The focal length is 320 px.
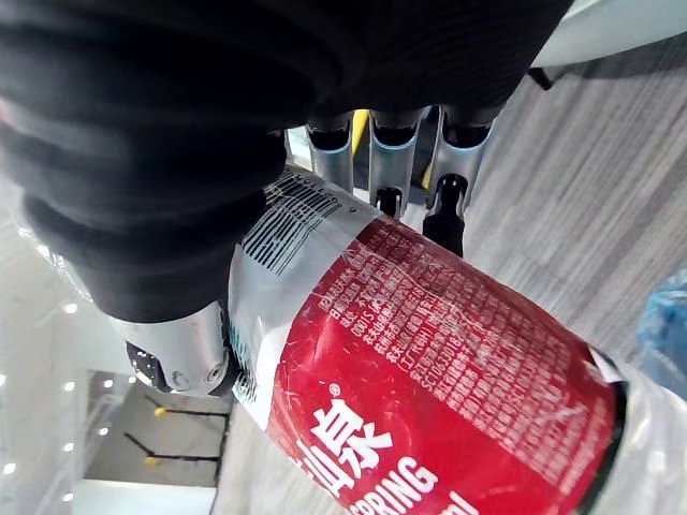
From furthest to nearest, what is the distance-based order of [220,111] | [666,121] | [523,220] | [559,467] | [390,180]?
[523,220] → [666,121] → [390,180] → [559,467] → [220,111]

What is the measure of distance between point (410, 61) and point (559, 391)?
0.080m

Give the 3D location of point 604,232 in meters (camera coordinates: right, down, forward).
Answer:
(0.497, -0.068, 0.593)

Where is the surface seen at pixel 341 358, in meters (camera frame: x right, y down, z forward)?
(0.002, 0.020, 0.071)

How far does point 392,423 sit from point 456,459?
1.5 cm

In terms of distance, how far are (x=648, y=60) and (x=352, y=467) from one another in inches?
34.39

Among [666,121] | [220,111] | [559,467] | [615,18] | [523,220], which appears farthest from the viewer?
[523,220]

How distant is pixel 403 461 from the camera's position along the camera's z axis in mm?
70

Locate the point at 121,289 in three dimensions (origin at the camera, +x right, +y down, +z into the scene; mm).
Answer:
(-40, 4, 61)

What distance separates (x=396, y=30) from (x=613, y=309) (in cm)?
68.5

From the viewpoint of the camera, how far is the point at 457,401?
6.8cm

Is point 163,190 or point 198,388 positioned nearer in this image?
point 163,190

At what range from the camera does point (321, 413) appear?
0.238ft

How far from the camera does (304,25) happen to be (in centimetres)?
4.9

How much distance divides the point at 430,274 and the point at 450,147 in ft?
0.225

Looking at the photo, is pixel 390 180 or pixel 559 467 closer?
pixel 559 467

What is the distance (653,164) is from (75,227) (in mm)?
778

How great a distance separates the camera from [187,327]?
0.236 feet

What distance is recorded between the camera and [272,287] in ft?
0.249

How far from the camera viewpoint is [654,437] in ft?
0.214

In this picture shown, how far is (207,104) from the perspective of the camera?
45 mm

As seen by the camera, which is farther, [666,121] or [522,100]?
[522,100]

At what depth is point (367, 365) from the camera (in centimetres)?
7.0
